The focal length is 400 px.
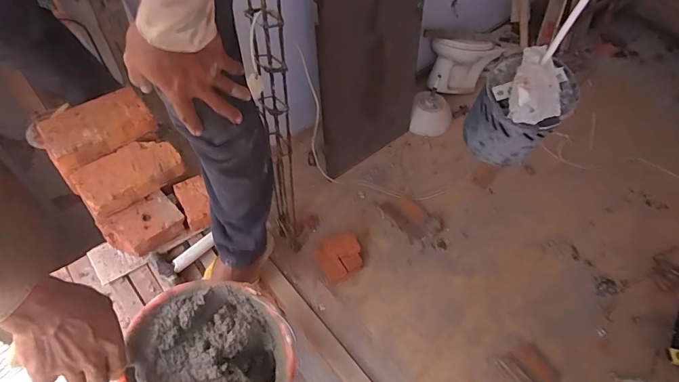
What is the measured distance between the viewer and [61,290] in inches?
16.45

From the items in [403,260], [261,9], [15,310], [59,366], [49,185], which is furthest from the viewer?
[403,260]

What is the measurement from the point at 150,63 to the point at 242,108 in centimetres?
13.8

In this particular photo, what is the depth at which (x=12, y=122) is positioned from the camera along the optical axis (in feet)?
5.893

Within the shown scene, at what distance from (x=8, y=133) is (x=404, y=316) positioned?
88.78 inches

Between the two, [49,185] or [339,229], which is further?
[339,229]

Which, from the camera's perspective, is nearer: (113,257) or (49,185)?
(113,257)

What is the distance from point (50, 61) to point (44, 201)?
5.958ft

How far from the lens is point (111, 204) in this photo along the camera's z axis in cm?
81.9

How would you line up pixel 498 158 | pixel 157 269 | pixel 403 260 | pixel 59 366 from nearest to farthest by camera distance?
pixel 59 366, pixel 498 158, pixel 157 269, pixel 403 260

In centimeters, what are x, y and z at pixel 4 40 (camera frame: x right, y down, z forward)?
(-52.8, -23.8, 63.5)

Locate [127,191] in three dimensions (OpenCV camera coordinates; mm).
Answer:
(-441, 1, 836)

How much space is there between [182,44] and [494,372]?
8.396 feet

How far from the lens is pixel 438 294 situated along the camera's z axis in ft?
8.704

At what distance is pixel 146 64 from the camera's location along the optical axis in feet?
1.476

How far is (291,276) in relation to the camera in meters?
0.864

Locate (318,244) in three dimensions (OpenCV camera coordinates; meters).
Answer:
(-0.148, 0.380, 2.882)

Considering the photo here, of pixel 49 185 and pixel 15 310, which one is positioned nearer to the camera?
pixel 15 310

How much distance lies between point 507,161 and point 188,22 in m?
0.587

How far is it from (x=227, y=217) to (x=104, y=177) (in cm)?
32.5

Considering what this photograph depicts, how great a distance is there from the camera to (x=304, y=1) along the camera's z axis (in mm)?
2025

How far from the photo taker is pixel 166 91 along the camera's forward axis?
0.462 m

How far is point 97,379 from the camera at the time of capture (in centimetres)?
44.0
